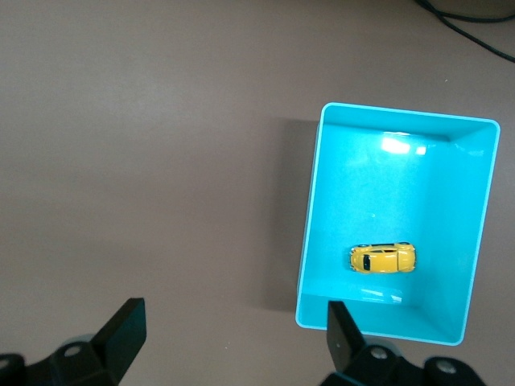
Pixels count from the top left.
Q1. Judging by the image, which way, down or up, should the yellow beetle car go to reach the turquoise bin at 401,174?
A1. up

Q2. Is the yellow beetle car too wide to grasp if the fingers open to 10 centimeters? Write 1 for yes and 0 for no.
A2. 0

